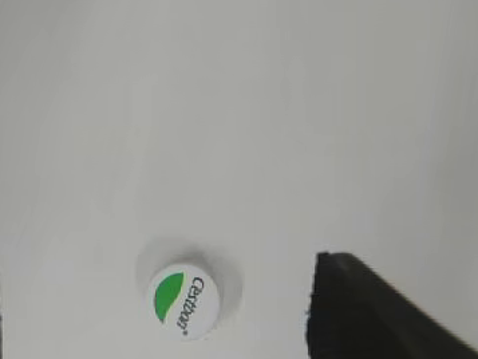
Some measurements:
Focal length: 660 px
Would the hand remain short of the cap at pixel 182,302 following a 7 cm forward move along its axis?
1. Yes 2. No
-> 1. Yes
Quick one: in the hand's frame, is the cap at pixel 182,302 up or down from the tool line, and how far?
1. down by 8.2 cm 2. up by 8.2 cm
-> 1. down by 8.2 cm
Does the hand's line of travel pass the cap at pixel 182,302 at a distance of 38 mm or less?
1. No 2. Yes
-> 1. No
